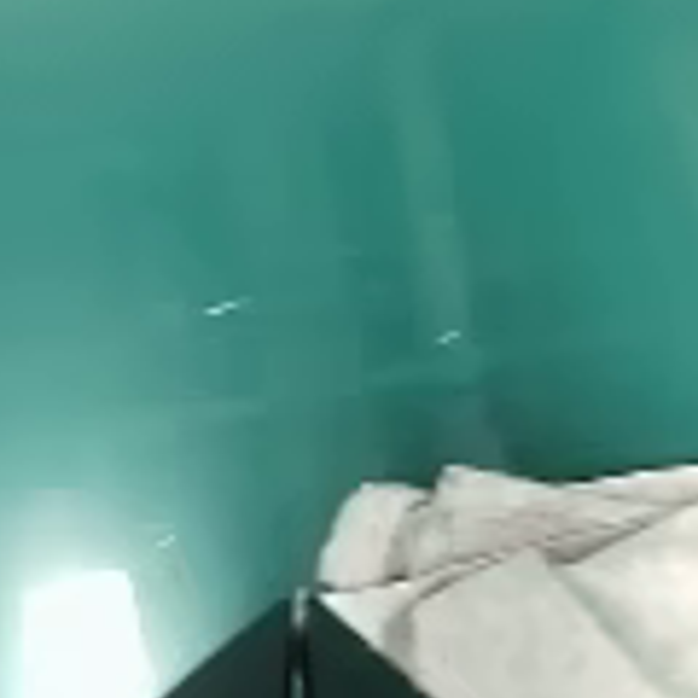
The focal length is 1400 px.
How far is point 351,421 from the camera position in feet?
1.539

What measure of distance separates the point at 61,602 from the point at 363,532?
0.102 metres

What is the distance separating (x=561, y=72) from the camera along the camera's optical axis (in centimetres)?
49.8

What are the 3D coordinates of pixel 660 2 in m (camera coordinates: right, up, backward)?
(0.110, 0.123, -0.504)

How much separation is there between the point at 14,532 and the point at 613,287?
21.8 centimetres

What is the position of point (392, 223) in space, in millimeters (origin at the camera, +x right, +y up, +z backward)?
(15, 43, -485)

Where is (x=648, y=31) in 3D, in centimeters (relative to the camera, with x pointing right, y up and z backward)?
(10.6, 11.2, -50.2)

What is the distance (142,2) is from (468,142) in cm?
12.6

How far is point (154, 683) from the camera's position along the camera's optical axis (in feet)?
1.469

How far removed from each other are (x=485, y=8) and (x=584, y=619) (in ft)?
0.713

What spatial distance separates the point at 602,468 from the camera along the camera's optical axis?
0.464 meters

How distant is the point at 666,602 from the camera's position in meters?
0.439

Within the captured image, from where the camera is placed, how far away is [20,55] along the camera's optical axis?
49.5 cm

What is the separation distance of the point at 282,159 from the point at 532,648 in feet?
0.613

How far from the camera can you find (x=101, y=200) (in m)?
0.485

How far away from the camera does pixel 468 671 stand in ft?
1.423

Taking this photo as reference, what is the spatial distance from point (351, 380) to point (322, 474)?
33mm

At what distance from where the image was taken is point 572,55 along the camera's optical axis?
1.640 ft
